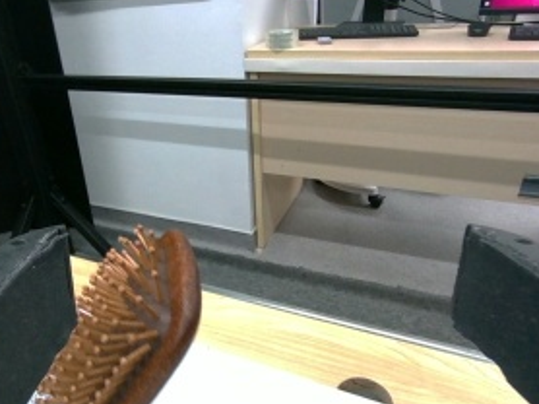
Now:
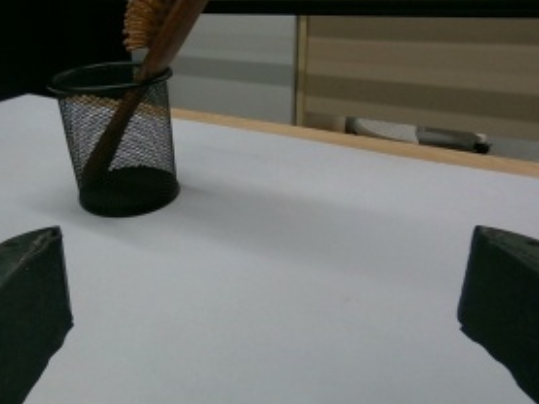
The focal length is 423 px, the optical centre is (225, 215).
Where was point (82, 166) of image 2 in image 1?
out of view
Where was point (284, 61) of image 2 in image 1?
[237, 125]
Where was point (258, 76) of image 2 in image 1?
[212, 140]
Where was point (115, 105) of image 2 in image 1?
out of view
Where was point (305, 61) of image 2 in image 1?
[259, 124]
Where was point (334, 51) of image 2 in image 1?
[288, 115]
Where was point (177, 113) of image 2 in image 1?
hidden
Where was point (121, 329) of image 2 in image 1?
out of view
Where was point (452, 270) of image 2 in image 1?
out of view
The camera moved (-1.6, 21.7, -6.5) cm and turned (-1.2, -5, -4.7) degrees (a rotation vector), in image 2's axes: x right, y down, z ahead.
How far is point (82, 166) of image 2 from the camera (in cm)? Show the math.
Same point in image 1: out of view, so can't triangulate
Depth ≈ 30.6 cm
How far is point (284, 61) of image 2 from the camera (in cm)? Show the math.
Same point in image 1: (237, 125)
Lens distortion: small
Corrected for the turn = (237, 125) rotated by (1.2, 5, 4.7) degrees = (282, 118)
Parallax in y = 118 - 61 = 57 px
Pixels from centre = 118 - 215 = -97 px
Depth = (focal length · move down - pixels from centre · move ahead) / parallax = (423 · 21.7 - (-97) · (-6.5)) / 57 = (9179.1 - 630.5) / 57 = 8548.6 / 57 = 150.0 cm
